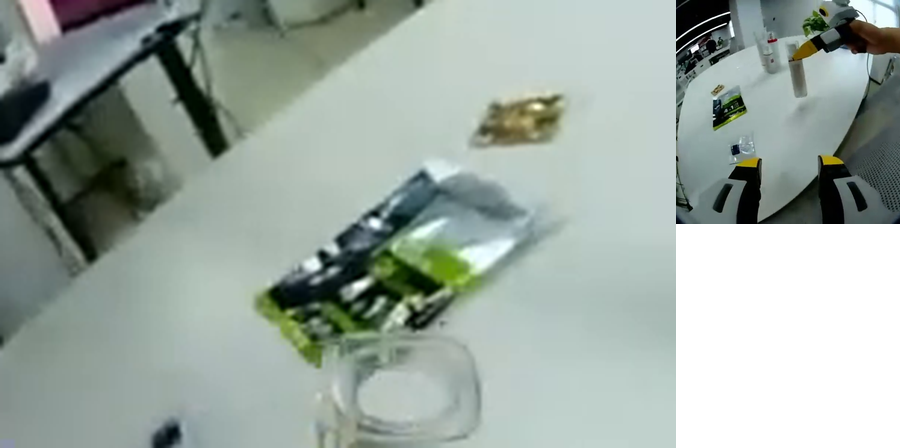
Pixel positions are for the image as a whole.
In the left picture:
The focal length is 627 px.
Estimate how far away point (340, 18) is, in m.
3.424
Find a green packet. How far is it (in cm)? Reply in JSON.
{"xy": [391, 264], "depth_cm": 35.7}
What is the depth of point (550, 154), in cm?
39.6
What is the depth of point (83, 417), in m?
0.343
